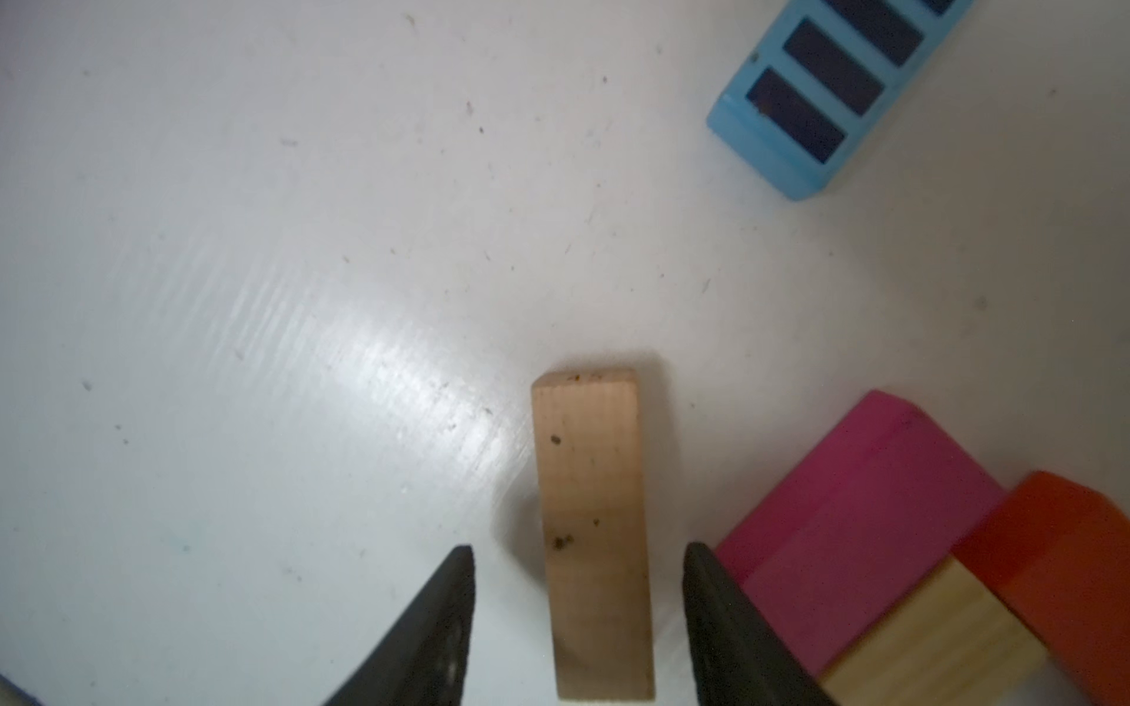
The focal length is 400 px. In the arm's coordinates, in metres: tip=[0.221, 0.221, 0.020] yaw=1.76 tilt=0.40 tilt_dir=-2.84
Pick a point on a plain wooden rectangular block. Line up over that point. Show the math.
Plain wooden rectangular block: pixel (590, 489)
Going straight down, the gripper lands at: (573, 573)
Offset right in the image ≈ 0.004 m
Offset up in the image ≈ 0.020 m
Image right, in the arm's axes = (cos(yaw), sin(yaw)) = (cos(1.76), sin(1.76)) = (-0.188, 0.982)
Image up, in the arm's axes = (-sin(yaw), cos(yaw)) = (-0.982, -0.188)
Move = offset right × image right + offset up × image up = 0.004 × (-0.188, 0.982) + 0.020 × (-0.982, -0.188) = (-0.020, 0.000) m
Goal = tip + move = (0.221, 0.221) + (-0.020, 0.000) = (0.201, 0.221) m
Length of the move = √((-0.020)² + 0.000²) = 0.02000 m
Lined up before moving (within 0.02 m)? 0.02000 ≥ 0.02, so no
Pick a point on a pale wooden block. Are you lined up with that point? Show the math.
Pale wooden block: pixel (928, 636)
Going straight down, the gripper lands at: (573, 573)
Offset right in the image ≈ 0.082 m
Offset up in the image ≈ -0.011 m
Image right, in the arm's axes = (cos(yaw), sin(yaw)) = (cos(1.76), sin(1.76)) = (-0.188, 0.982)
Image up, in the arm's axes = (-sin(yaw), cos(yaw)) = (-0.982, -0.188)
Move = offset right × image right + offset up × image up = 0.082 × (-0.188, 0.982) + (-0.011) × (-0.982, -0.188) = (-0.005, 0.083) m
Goal = tip + move = (0.221, 0.221) + (-0.005, 0.083) = (0.216, 0.304) m
Length of the move = √((-0.005)² + 0.083²) = 0.083 m
Lined up (within 0.02 m)? 0.083 ≥ 0.02, so no
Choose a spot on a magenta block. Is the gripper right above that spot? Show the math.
Magenta block: pixel (857, 519)
Going straight down, the gripper lands at: (573, 573)
Offset right in the image ≈ 0.066 m
Offset up in the image ≈ 0.014 m
Image right, in the arm's axes = (cos(yaw), sin(yaw)) = (cos(1.76), sin(1.76)) = (-0.188, 0.982)
Image up, in the arm's axes = (-sin(yaw), cos(yaw)) = (-0.982, -0.188)
Move = offset right × image right + offset up × image up = 0.066 × (-0.188, 0.982) + 0.014 × (-0.982, -0.188) = (-0.026, 0.062) m
Goal = tip + move = (0.221, 0.221) + (-0.026, 0.062) = (0.195, 0.283) m
Length of the move = √((-0.026)² + 0.062²) = 0.067 m
Lined up (within 0.02 m)? 0.067 ≥ 0.02, so no
